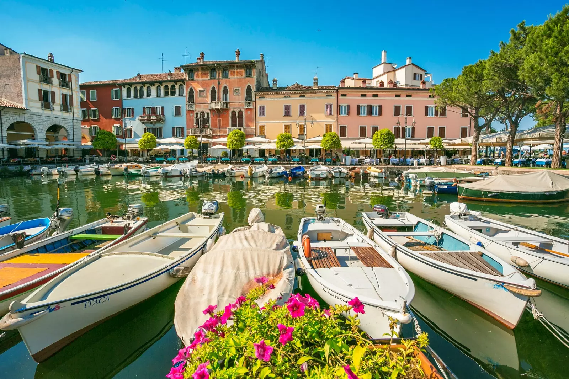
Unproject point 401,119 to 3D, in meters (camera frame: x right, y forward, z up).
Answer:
(15.83, 42.09, 9.49)

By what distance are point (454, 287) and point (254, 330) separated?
5.51 meters

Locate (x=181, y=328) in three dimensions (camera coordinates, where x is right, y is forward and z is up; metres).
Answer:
(-1.57, 4.73, -2.11)

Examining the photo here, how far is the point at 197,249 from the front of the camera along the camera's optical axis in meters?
7.82

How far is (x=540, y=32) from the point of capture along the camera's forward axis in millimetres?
19953

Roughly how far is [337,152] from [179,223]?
33.8 metres

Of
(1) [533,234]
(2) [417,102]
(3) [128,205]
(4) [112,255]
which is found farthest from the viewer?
(2) [417,102]

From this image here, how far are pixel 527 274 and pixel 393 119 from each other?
123 feet

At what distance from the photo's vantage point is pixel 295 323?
103 inches

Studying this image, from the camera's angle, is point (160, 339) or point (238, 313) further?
point (160, 339)

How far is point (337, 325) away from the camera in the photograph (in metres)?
2.78

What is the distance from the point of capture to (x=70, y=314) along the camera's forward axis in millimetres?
4980

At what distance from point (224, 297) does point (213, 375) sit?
2998 mm

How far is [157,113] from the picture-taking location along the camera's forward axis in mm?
47656

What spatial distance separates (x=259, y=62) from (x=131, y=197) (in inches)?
1226

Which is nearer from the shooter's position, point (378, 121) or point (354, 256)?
point (354, 256)

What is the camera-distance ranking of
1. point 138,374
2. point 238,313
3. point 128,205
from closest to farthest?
1. point 238,313
2. point 138,374
3. point 128,205

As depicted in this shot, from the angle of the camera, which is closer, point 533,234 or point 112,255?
point 112,255

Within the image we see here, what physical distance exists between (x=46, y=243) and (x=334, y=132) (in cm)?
3346

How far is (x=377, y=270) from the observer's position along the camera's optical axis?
6.12m

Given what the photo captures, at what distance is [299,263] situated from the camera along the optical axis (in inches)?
294

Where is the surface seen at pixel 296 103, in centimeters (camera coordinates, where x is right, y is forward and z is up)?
(169, 4284, 1181)

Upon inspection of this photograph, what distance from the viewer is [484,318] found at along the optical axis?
6.13 meters
